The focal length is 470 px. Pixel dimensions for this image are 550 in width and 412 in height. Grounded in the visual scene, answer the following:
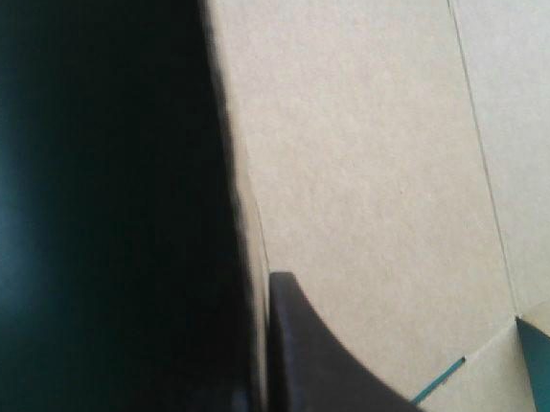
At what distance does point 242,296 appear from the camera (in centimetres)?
10.3

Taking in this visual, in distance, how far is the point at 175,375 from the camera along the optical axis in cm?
7.5

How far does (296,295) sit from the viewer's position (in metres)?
0.10

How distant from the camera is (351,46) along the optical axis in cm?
22.8

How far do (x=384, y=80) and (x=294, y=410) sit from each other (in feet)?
0.68

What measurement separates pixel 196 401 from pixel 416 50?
0.24 metres

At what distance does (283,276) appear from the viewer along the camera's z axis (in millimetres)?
114

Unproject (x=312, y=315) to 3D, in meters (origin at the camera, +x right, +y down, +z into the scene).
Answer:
(0.007, 0.022, 0.095)

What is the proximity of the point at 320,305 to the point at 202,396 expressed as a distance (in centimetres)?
13.8

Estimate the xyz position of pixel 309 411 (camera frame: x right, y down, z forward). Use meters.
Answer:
(0.005, 0.027, 0.064)

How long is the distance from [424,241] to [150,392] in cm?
20.4

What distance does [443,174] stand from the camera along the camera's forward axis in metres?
0.27

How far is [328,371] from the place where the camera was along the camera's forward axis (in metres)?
0.08

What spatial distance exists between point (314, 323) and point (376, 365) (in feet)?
0.46

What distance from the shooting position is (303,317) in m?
0.09

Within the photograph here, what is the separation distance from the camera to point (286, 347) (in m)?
0.08

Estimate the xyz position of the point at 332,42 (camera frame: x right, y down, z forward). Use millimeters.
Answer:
(27, -77, 220)
